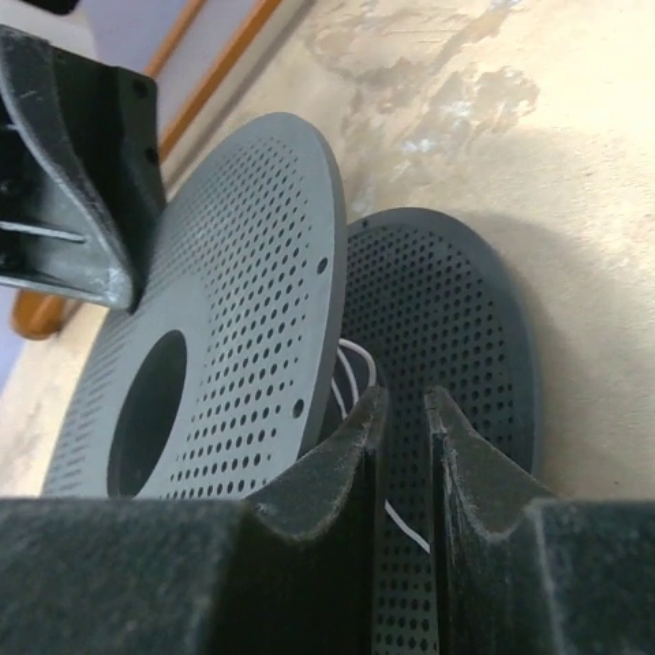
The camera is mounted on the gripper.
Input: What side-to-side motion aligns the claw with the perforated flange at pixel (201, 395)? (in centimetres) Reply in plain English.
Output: 5.4 cm to the left.
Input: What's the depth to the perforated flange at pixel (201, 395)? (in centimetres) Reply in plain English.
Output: Close to 15.6 cm.
